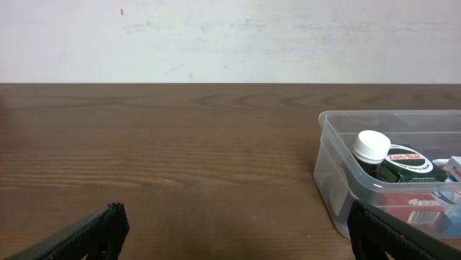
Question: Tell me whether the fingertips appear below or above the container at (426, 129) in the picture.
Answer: Below

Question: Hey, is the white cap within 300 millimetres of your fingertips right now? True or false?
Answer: True

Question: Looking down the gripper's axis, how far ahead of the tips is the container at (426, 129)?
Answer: 223 millimetres

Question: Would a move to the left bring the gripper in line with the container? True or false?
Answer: False

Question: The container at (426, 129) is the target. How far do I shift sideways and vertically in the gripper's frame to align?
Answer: Right: 273 millimetres / down: 70 millimetres

